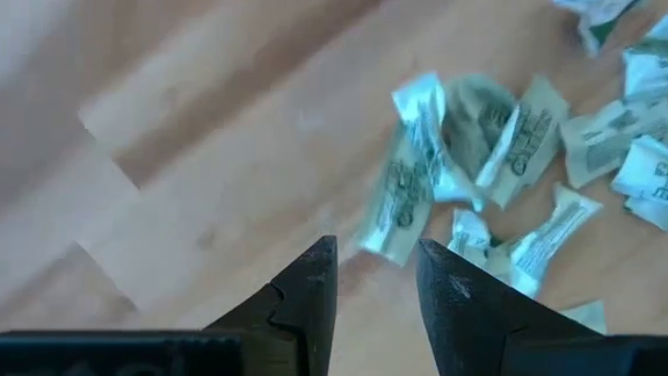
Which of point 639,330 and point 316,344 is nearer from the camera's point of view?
point 316,344

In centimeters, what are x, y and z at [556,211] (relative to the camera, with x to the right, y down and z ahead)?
(10.8, 1.2, 17.8)

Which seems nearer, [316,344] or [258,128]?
[316,344]

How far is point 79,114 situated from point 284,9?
106 millimetres

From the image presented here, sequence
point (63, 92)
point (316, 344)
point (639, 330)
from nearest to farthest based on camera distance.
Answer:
point (316, 344) < point (63, 92) < point (639, 330)

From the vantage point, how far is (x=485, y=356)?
6.5cm

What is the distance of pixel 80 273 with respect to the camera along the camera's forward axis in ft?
0.608

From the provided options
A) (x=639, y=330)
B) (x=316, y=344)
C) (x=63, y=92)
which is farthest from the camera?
(x=639, y=330)

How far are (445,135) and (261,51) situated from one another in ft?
0.309

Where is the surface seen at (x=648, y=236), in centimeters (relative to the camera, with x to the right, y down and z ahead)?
(16.5, 2.5, 18.9)

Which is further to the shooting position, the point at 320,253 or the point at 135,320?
the point at 135,320

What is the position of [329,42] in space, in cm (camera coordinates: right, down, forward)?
(-0.2, -6.7, 17.5)

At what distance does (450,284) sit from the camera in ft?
0.262

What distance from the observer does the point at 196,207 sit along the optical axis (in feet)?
0.599

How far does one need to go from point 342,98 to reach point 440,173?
57 millimetres

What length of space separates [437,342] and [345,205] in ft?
0.333

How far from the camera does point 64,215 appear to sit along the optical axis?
0.182 metres

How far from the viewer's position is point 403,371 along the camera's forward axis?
0.641 ft

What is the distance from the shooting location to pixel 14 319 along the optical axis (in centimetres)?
18.7

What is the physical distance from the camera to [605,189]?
18.5 cm

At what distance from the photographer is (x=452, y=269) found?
3.25 inches

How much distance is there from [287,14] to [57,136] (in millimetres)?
120

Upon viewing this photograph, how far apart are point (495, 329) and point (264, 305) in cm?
4.0
